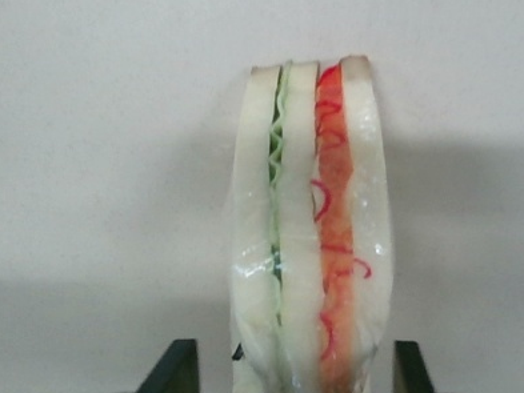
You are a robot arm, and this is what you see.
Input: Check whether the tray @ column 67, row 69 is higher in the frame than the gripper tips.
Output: yes
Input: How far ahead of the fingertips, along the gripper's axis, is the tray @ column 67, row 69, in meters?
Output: 0.051
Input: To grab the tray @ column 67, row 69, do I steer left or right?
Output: left
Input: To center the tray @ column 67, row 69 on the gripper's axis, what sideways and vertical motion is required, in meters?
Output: left by 0.091, up by 0.094
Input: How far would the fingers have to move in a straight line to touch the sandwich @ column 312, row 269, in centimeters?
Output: 3.7
